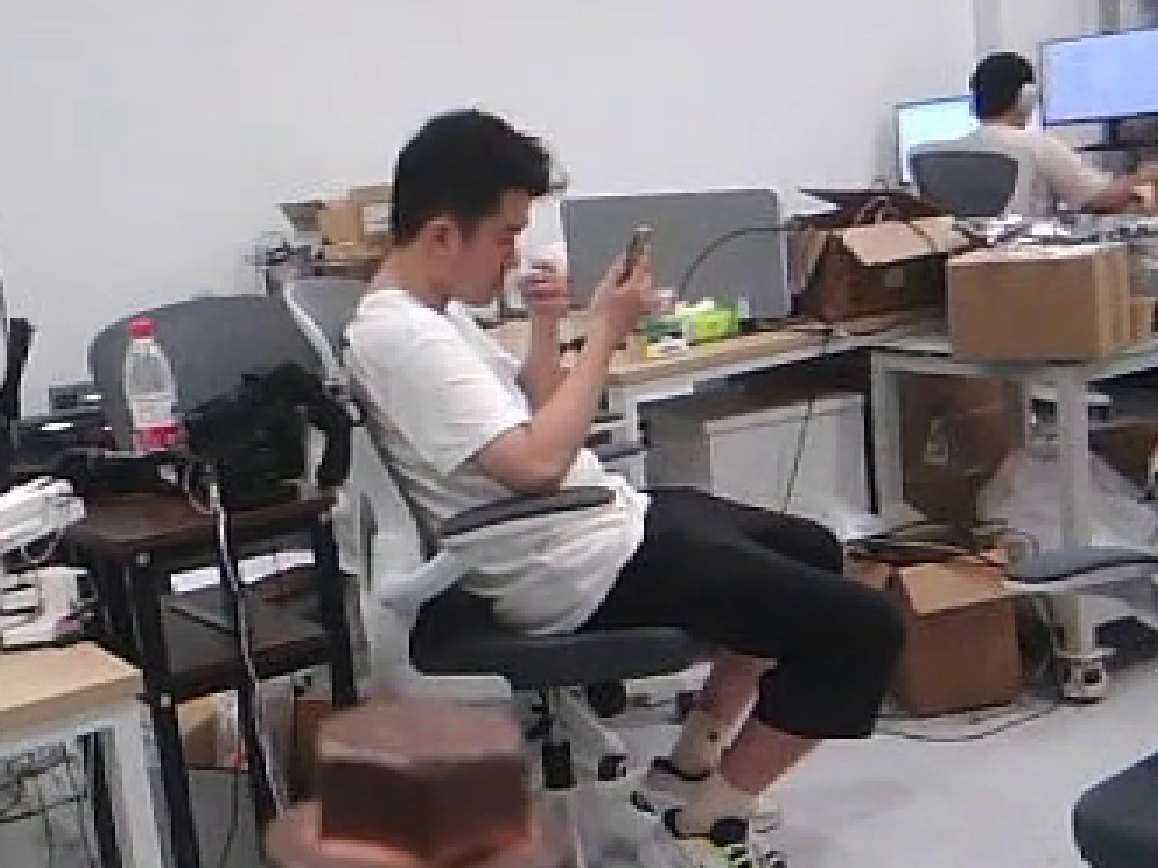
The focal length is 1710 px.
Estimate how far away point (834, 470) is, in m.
3.64
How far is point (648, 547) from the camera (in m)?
2.52
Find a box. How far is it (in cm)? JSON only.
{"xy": [1019, 302], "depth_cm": 316.5}
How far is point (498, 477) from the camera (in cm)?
237.4
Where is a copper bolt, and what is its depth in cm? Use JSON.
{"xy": [421, 817], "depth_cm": 10.9}
